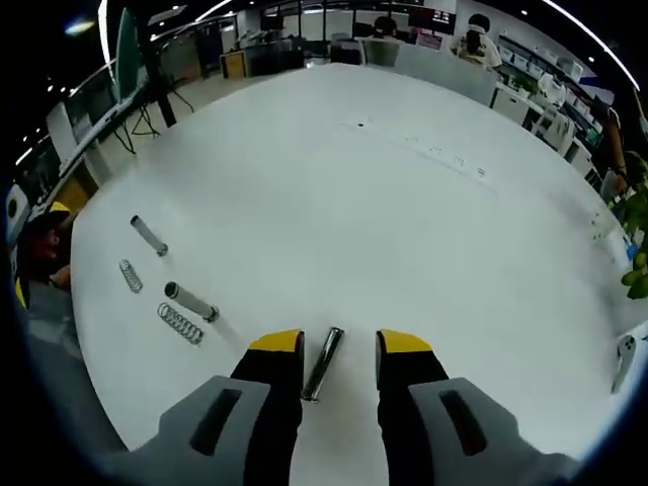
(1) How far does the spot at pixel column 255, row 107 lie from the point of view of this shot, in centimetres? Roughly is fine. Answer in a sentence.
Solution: Seen from the camera, the spot at pixel column 255, row 107 lies at a depth of 41 centimetres.
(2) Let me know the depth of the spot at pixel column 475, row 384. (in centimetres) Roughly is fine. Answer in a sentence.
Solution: The spot at pixel column 475, row 384 has a depth from the camera of 12 centimetres.
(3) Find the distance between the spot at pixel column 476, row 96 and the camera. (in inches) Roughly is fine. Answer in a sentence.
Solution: Relative to the camera, the spot at pixel column 476, row 96 sits at a depth of 23 inches.
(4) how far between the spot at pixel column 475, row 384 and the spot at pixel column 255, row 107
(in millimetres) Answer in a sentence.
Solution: The actual distance between the spot at pixel column 475, row 384 and the spot at pixel column 255, row 107 is close to 595 millimetres.
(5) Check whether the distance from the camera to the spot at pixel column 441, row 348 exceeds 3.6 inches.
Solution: yes
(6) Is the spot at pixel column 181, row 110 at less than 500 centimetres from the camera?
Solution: yes
